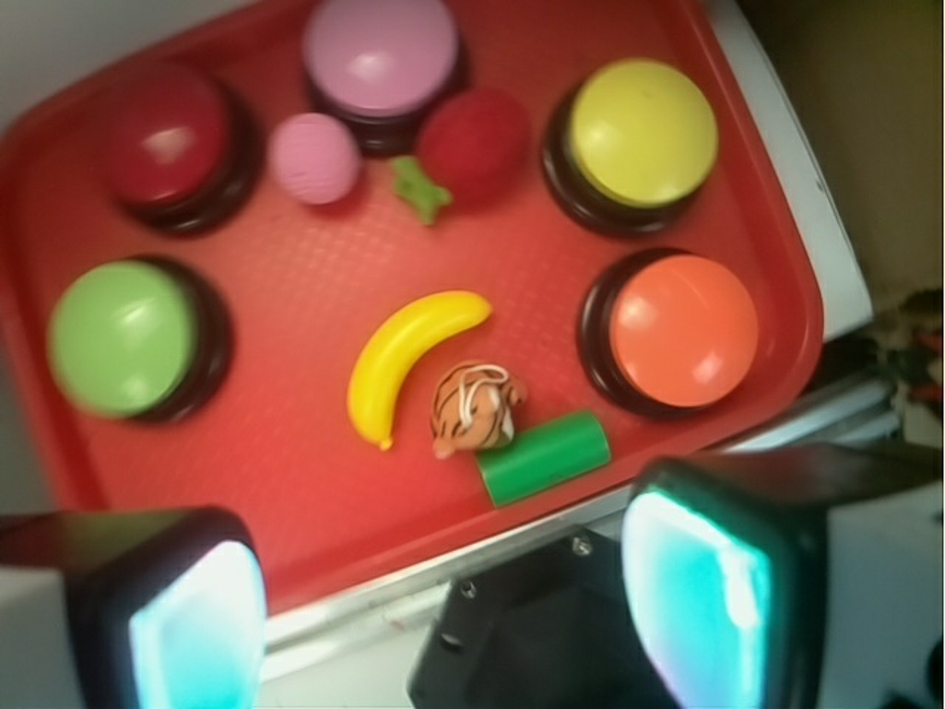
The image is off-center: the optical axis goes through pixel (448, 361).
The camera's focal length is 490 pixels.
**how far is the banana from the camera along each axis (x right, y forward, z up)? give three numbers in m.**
[-0.009, 0.232, 0.019]

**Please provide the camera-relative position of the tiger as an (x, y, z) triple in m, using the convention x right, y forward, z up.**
[0.012, 0.204, -0.014]

